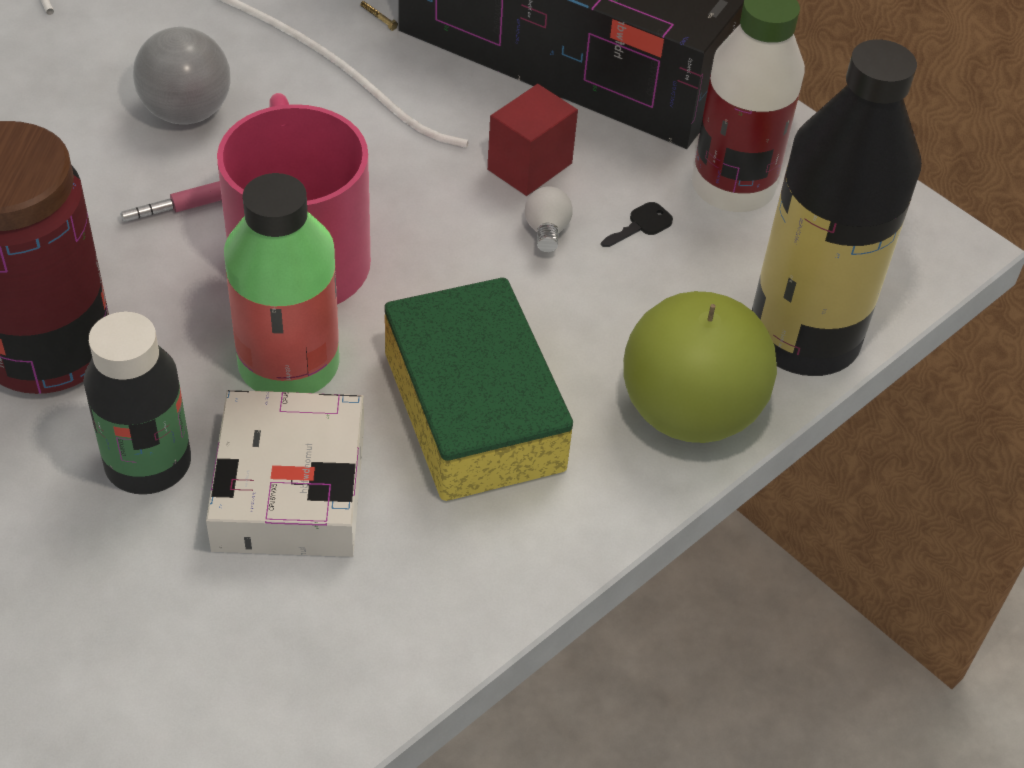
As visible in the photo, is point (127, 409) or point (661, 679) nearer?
point (127, 409)

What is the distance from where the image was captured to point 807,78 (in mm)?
1395

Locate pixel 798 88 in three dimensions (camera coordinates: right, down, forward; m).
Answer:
(0.158, -0.163, 0.883)

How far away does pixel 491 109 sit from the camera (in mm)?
987

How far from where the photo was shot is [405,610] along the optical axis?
2.481 ft

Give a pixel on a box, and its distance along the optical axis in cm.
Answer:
(287, 474), 76.9 cm

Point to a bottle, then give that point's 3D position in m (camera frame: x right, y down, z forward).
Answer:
(136, 405), at (-0.173, 0.010, 0.740)

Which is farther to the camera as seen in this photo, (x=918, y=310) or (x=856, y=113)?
(x=918, y=310)

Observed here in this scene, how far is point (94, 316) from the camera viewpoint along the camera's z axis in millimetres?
807

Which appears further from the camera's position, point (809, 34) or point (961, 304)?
point (809, 34)

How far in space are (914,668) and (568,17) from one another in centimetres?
100.9

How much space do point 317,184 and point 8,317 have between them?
0.655ft

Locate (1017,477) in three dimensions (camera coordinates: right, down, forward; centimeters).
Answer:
(45.9, 8.5, 145.5)

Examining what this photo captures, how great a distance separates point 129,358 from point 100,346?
0.051 feet

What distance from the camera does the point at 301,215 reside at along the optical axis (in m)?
0.758

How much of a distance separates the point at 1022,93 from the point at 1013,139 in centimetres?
4.3

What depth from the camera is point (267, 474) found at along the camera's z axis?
2.521ft

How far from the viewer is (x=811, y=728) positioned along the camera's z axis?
1664 millimetres

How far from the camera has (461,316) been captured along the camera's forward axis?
2.699 feet
